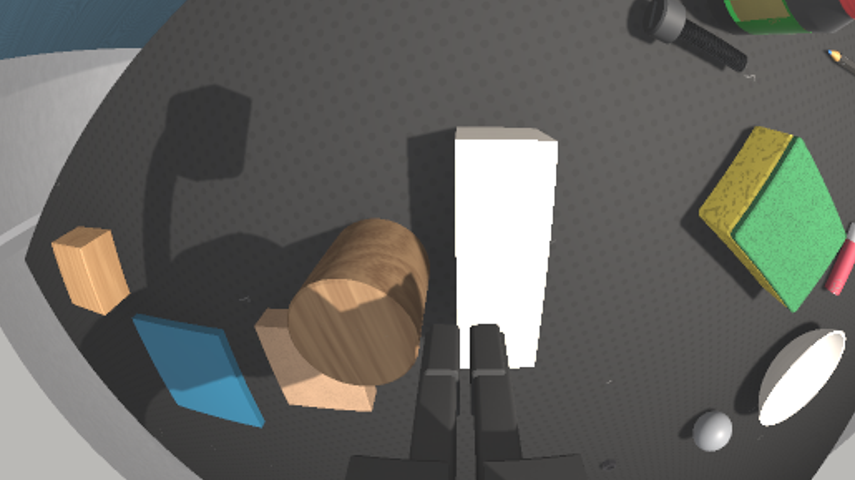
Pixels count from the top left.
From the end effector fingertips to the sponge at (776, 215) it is 17.6cm.
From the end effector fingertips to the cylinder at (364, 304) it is 4.4cm.
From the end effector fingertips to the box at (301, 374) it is 15.1cm.
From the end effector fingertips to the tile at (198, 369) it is 25.7cm.
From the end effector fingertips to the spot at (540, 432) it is 20.5cm.
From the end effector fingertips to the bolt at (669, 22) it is 16.0cm.
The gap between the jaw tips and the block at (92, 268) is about 27.9cm.
